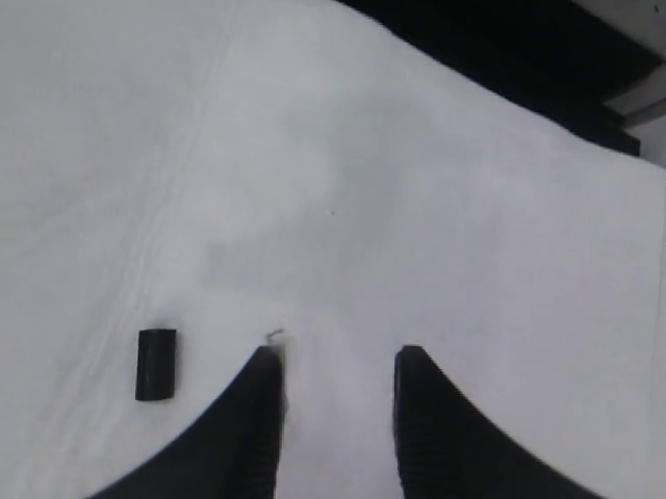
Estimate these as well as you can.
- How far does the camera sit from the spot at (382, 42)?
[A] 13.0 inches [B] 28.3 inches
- A
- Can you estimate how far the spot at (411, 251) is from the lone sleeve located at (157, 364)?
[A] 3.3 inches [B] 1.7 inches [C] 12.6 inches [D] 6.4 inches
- D
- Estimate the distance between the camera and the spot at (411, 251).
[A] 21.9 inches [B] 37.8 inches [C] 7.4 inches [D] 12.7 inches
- D
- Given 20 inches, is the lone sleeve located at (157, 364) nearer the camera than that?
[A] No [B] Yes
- B
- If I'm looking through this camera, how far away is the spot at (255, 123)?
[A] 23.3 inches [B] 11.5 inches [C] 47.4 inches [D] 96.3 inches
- B
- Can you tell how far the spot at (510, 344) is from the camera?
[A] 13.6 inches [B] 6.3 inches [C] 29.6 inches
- A
